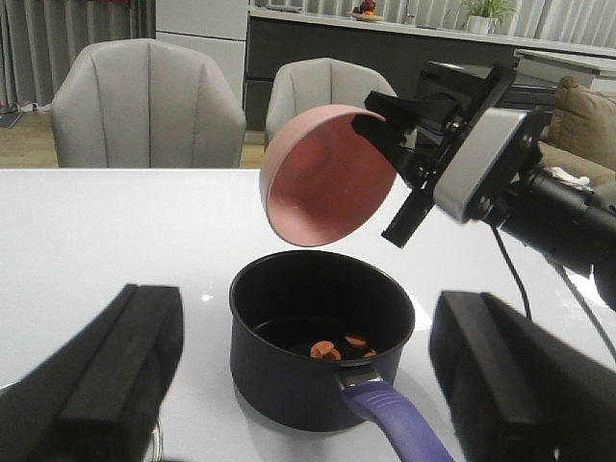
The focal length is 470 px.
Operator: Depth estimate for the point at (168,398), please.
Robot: 42.1cm
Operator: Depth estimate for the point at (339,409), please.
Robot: 39.1cm
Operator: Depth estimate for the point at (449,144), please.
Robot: 34.4cm
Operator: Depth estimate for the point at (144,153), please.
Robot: 133.7cm
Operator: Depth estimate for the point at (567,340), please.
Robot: 56.9cm
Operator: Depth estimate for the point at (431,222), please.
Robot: 83.0cm
